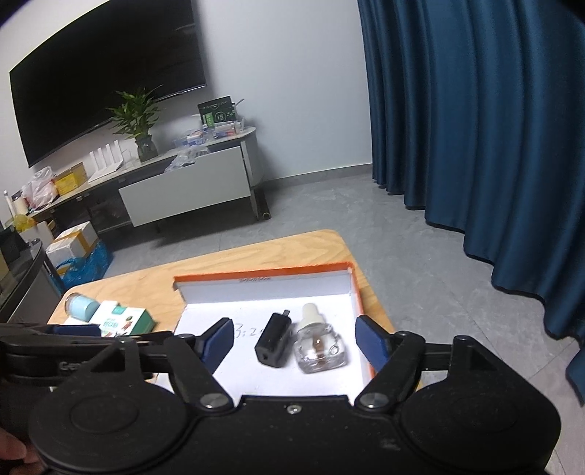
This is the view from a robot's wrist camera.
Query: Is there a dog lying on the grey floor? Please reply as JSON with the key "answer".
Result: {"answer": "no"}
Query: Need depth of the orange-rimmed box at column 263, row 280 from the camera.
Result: 32.0 centimetres
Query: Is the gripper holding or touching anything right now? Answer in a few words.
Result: Nothing, its jaws look empty.
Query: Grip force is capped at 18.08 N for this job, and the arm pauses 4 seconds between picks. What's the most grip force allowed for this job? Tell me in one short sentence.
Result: The grip force is capped at 18.08 N.
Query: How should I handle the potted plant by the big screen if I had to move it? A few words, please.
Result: Hold the pot, not the leaves.
